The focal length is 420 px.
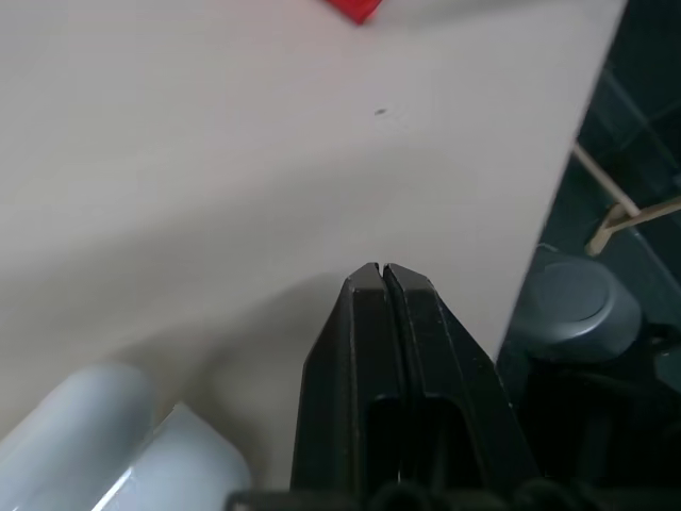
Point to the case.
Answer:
[106,437]

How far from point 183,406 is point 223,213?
2.10 inches

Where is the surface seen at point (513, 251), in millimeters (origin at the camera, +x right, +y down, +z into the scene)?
(61, -2, 151)

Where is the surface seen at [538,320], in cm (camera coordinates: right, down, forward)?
(16.3, 5.2, 34.8)

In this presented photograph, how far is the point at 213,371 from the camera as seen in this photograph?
10.6cm

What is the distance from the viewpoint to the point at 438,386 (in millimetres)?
59

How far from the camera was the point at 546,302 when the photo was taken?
1.154ft

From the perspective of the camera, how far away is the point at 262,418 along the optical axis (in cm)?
10.6

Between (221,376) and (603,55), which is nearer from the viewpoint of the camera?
(221,376)

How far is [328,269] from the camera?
125 mm

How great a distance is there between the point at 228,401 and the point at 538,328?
310 millimetres

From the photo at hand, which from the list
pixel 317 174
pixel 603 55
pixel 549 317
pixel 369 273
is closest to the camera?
pixel 369 273

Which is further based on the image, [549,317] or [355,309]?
[549,317]

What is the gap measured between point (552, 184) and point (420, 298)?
0.417 ft

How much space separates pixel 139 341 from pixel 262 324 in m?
0.030

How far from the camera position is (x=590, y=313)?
0.346 meters

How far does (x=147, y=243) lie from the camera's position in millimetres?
112

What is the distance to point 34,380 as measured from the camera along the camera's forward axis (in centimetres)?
9.2
